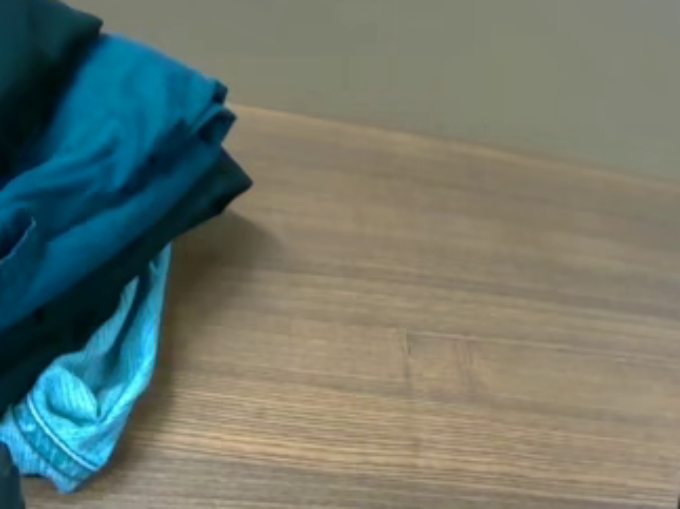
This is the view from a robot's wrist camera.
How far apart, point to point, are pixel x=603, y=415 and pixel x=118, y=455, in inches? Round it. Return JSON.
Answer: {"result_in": 10}
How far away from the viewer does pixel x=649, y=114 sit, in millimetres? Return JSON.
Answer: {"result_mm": 617}
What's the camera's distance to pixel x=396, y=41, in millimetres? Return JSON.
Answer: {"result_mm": 577}
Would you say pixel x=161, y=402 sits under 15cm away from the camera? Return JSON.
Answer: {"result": false}
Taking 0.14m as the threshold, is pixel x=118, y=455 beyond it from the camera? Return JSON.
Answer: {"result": true}
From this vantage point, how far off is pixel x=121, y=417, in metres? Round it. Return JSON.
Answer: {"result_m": 0.28}
